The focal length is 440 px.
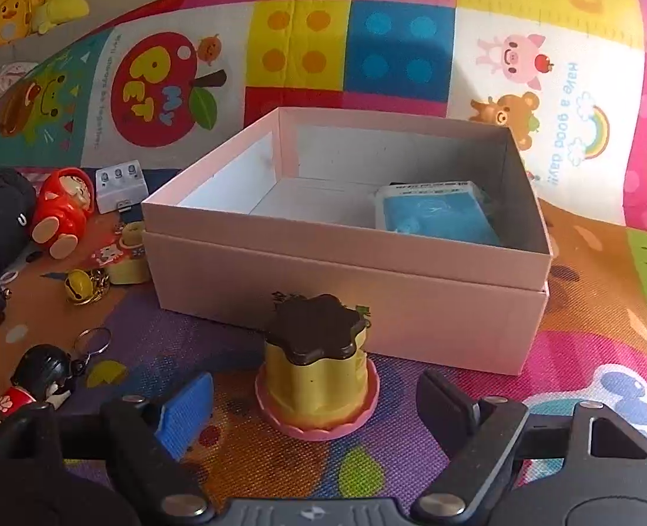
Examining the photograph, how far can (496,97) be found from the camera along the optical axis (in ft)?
1.204

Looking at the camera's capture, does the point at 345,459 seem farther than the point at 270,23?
No

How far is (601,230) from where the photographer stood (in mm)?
354

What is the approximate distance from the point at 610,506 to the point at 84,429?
9.8cm

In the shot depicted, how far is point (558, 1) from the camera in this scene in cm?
32.5

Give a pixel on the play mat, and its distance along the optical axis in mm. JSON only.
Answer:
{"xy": [600, 363], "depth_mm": 193}

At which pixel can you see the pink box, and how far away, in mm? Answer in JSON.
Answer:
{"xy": [348, 280], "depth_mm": 191}

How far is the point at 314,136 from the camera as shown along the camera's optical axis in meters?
0.361

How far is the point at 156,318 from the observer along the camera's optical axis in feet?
0.779

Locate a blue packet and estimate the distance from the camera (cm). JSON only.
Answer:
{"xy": [433, 220], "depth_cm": 23.0}

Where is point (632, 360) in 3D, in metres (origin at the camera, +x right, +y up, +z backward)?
(0.177, -0.054, -0.200)

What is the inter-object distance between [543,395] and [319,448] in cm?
10.8

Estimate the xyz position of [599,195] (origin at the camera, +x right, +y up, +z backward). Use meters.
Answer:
(0.278, 0.069, -0.374)

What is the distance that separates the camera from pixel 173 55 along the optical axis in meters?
0.414

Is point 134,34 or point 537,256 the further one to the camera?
point 134,34

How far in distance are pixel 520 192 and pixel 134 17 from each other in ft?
1.565

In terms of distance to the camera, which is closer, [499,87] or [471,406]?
[471,406]

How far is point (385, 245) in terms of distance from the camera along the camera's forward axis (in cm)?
17.8

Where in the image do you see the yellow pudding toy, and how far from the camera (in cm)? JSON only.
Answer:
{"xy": [316, 378], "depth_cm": 13.8}

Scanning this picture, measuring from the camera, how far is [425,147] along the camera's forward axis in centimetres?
33.8

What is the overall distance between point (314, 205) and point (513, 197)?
15.2cm
